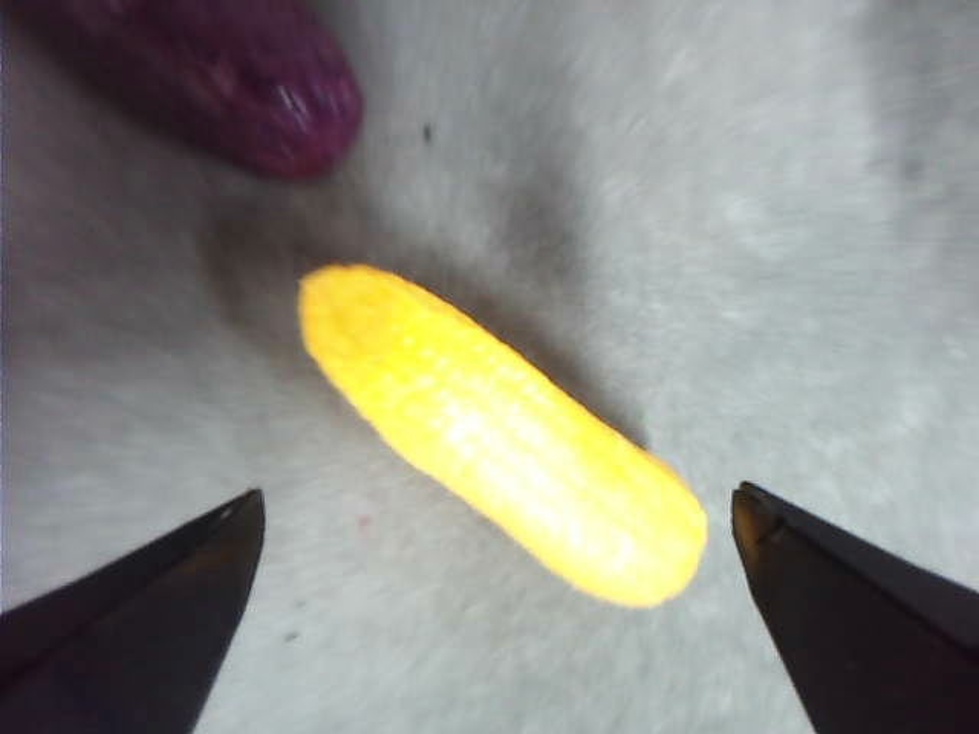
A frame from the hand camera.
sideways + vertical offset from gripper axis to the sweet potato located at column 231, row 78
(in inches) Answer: Move 2.2 inches left and 3.0 inches up.
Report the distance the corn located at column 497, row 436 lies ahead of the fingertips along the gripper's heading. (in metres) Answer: The corn located at column 497, row 436 is 0.036 metres ahead.
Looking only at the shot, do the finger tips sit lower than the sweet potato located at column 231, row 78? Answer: Yes.
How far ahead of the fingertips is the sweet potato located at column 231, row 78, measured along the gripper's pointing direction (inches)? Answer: The sweet potato located at column 231, row 78 is 1.6 inches ahead.
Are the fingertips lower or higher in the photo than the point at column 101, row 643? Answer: The fingertips are higher in the photo.
